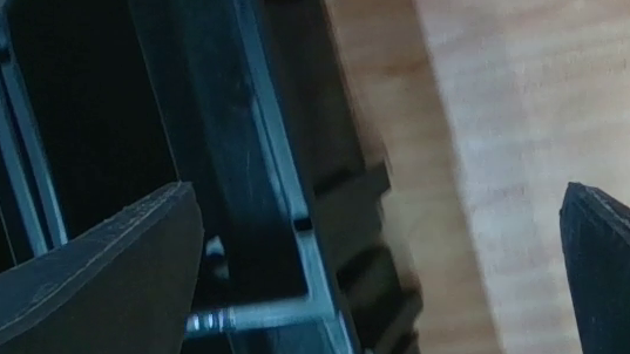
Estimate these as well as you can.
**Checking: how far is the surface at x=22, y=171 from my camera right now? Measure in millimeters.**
316 millimeters

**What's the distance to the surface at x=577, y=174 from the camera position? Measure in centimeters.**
30.6 centimeters

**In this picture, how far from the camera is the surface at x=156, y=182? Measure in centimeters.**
36.8 centimeters

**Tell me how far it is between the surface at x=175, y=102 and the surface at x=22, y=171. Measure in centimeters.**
8.3 centimeters

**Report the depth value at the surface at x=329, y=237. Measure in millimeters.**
276 millimeters

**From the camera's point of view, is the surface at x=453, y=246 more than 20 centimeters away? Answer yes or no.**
Yes

